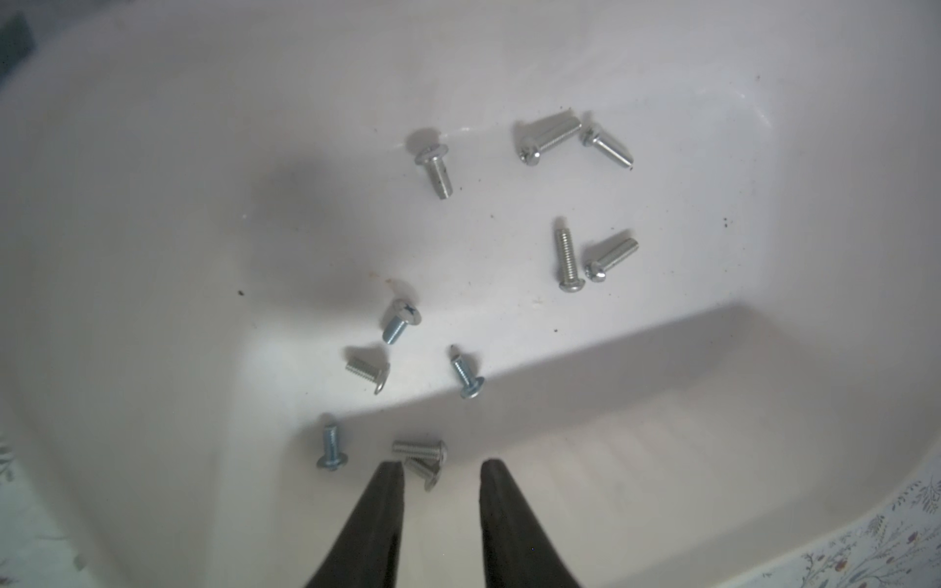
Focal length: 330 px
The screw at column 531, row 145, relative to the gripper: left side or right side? Right
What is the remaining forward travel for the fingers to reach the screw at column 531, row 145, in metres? About 0.055 m
